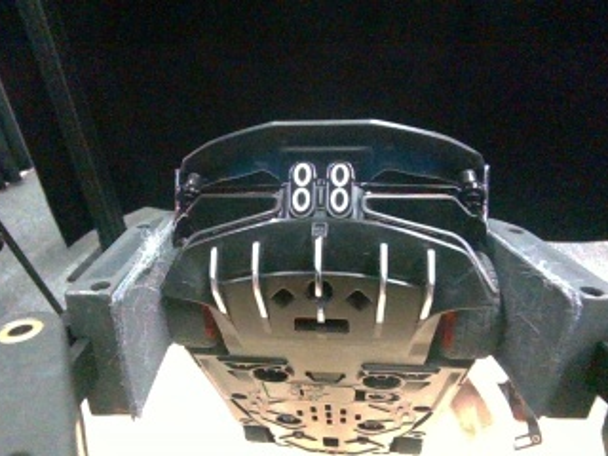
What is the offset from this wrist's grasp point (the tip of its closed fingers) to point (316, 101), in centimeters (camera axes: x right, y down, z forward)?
(3.0, -37.8, 109.8)

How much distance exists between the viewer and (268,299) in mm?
80

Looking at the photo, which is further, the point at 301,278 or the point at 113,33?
the point at 113,33

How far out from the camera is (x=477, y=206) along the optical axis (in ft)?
0.28

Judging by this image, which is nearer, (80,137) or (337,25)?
(337,25)

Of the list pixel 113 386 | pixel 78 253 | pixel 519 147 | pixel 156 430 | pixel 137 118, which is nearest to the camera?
pixel 113 386

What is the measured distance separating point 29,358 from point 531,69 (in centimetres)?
127.8

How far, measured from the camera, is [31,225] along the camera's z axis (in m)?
1.79

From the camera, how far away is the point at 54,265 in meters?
1.54

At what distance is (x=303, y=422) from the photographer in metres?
0.14

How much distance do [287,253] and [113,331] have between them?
34 mm

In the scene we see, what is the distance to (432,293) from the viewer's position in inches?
2.99

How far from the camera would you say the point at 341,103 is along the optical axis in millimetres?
1203

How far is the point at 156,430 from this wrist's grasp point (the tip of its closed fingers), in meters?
0.39

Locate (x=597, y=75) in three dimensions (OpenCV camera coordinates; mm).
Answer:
(744, -389, 1076)

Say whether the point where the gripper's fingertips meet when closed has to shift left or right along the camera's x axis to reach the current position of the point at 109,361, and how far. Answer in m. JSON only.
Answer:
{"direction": "left", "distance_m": 0.039}

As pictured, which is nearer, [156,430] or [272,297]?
[272,297]

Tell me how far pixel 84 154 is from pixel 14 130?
117.2cm

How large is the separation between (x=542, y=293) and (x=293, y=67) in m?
1.19

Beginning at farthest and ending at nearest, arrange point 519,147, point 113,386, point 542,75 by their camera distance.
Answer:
point 519,147 > point 542,75 > point 113,386

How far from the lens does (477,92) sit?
1135mm

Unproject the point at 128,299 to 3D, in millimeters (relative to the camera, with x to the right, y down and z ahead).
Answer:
(-31, 13, 72)

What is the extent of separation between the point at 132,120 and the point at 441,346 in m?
1.44

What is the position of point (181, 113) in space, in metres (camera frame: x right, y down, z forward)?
(-0.393, -0.367, 1.300)

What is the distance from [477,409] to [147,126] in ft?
4.19

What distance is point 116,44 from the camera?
1.20 meters

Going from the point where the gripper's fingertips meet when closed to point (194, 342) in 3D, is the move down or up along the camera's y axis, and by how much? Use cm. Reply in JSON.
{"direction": "down", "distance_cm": 1.9}
